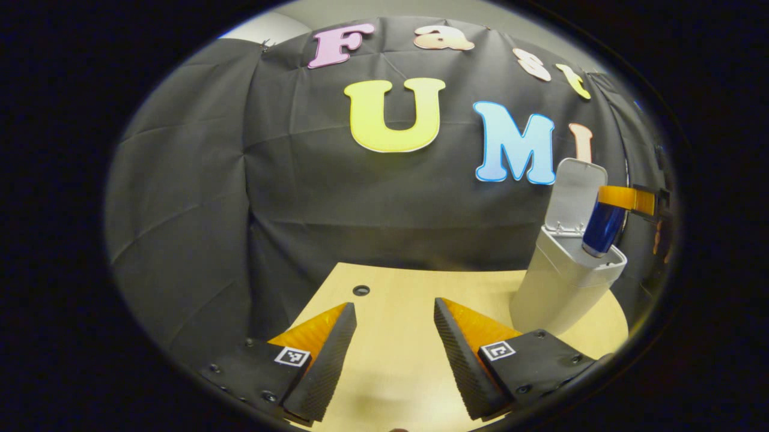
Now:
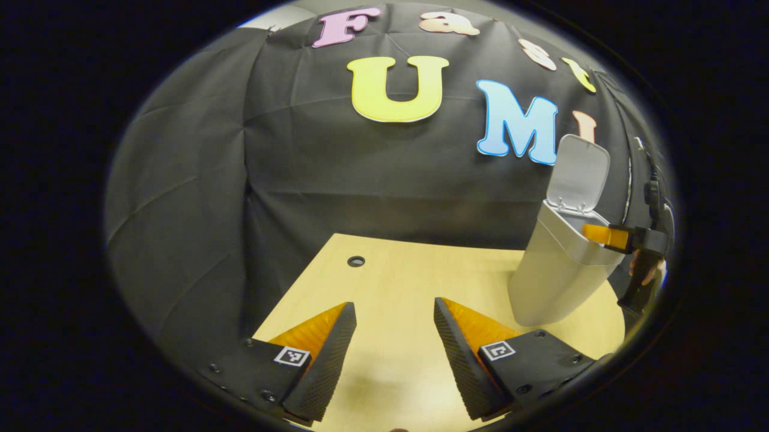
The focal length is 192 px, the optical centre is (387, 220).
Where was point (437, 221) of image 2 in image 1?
[439, 247]
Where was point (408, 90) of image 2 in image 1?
[405, 117]
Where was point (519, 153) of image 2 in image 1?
[517, 177]
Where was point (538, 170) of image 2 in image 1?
[537, 190]
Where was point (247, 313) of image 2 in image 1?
[254, 336]
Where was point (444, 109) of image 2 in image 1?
[442, 135]
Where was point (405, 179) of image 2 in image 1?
[406, 208]
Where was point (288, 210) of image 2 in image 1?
[292, 238]
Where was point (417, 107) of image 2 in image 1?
[416, 136]
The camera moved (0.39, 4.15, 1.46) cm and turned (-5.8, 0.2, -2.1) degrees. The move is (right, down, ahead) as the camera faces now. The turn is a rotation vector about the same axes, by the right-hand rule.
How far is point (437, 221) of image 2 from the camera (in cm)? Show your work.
Match in image 1: (439, 247)
Lens distortion: small
Corrected for the turn = (439, 247) rotated by (5.8, -0.2, 2.1) degrees = (437, 229)
Disparity in y = 229 - 221 = 8 px, too small to triangulate
Estimated depth: about 58.2 cm
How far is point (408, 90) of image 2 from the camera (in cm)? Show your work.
Match in image 1: (405, 117)
Lens distortion: too large to triangulate
Estimated depth: about 41.5 cm
